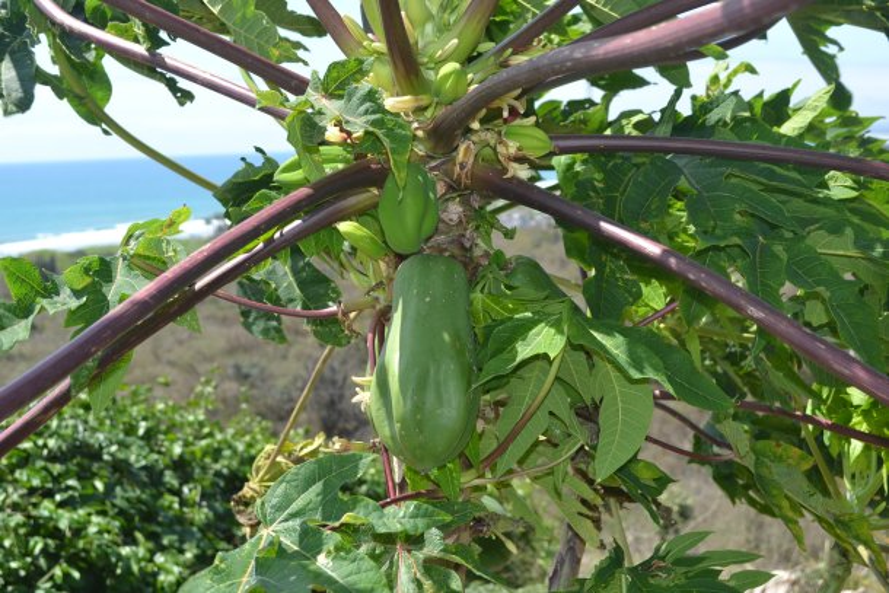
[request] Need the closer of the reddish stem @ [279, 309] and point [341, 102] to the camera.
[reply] Going with point [341, 102].
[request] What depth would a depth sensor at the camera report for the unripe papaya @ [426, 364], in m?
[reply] It's 1.60 m away.
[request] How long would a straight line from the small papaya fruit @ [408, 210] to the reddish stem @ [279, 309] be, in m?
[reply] Looks like 0.42 m.
